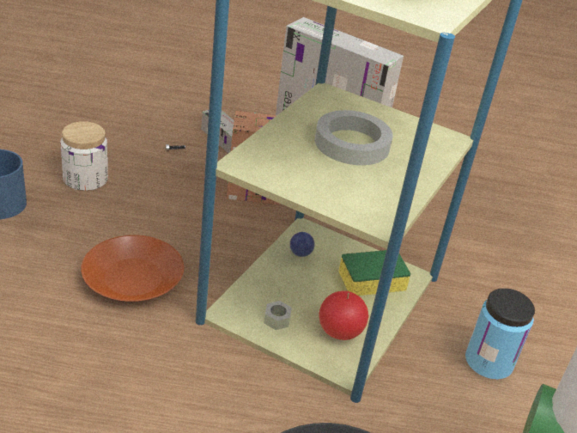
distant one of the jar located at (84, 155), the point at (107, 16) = point at (107, 16)
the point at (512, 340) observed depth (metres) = 1.13
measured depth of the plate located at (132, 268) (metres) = 1.29
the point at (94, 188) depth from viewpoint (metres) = 1.44
